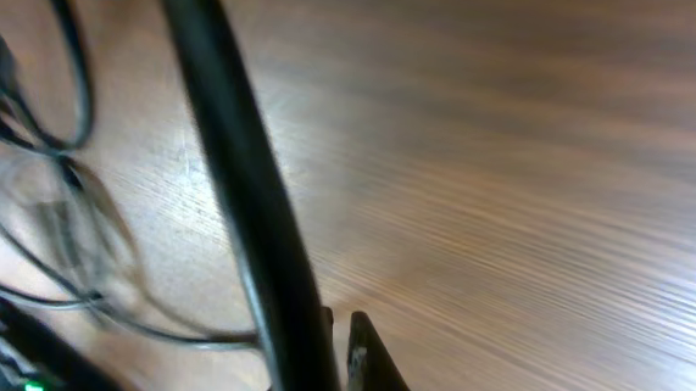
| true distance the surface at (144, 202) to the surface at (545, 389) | 8 inches |
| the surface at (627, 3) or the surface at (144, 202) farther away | the surface at (144, 202) |
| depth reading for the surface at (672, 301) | 4 inches |
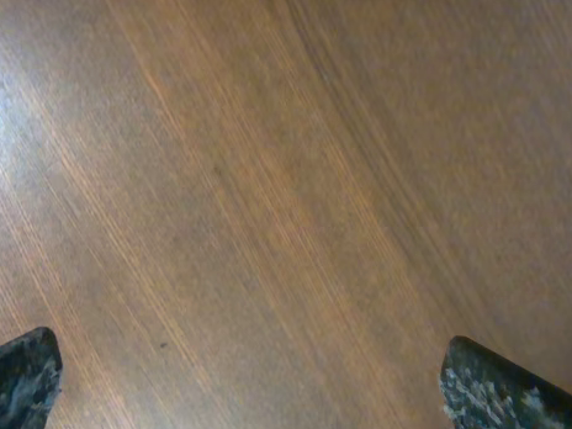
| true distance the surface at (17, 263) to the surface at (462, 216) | 12 inches |
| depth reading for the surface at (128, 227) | 10 inches |
